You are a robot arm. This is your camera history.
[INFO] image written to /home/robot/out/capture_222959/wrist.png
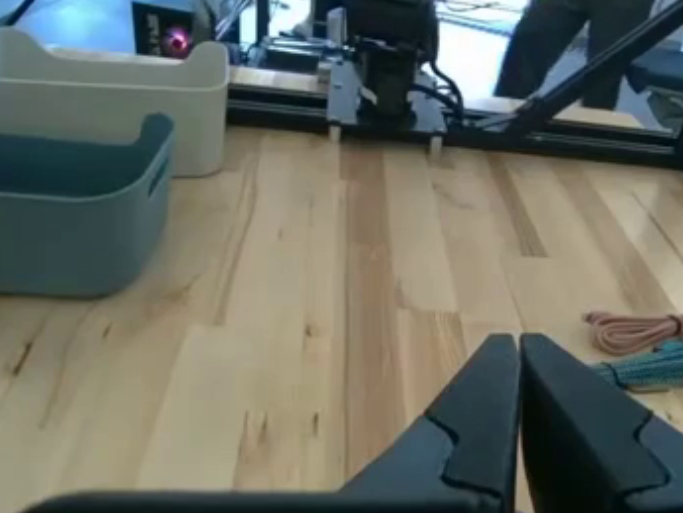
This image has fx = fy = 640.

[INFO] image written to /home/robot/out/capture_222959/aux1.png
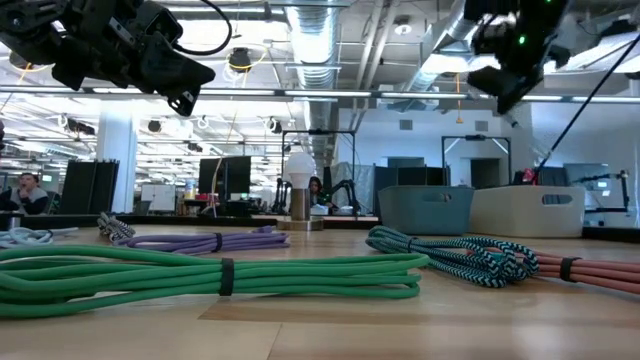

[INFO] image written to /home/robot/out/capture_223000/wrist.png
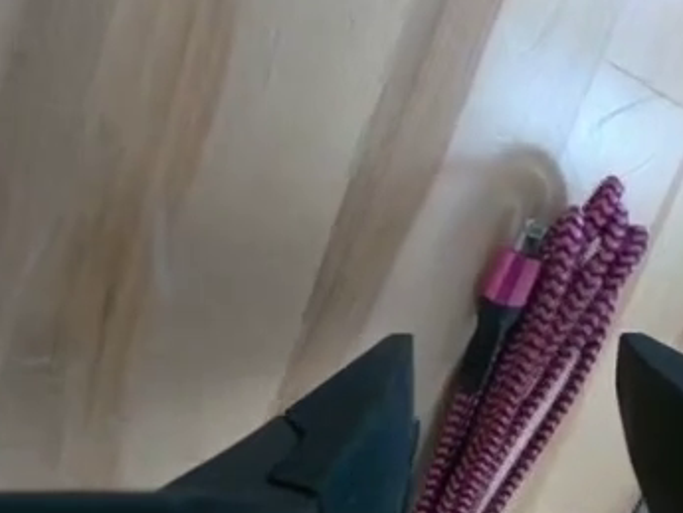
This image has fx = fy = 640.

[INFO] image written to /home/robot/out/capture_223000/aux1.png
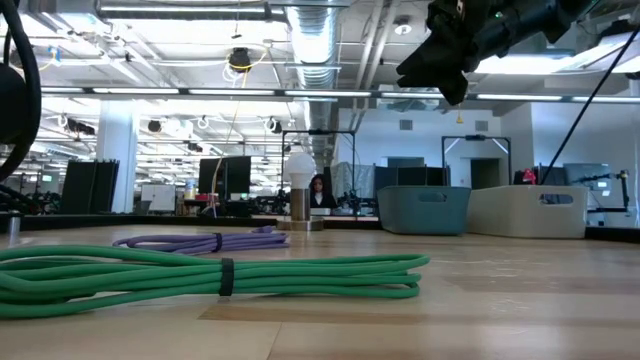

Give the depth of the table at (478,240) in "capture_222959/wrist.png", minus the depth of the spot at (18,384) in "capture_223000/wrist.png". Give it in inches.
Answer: 17 inches
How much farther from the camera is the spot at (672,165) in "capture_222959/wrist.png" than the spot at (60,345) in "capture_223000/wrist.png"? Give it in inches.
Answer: 24 inches
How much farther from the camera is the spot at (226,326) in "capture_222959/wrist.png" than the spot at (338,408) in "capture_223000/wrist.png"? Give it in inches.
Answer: 14 inches
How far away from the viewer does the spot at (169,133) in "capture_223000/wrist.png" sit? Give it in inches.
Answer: about 4 inches
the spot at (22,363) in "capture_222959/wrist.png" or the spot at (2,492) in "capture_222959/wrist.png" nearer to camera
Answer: the spot at (2,492) in "capture_222959/wrist.png"
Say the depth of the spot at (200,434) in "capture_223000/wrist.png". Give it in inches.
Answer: about 5 inches
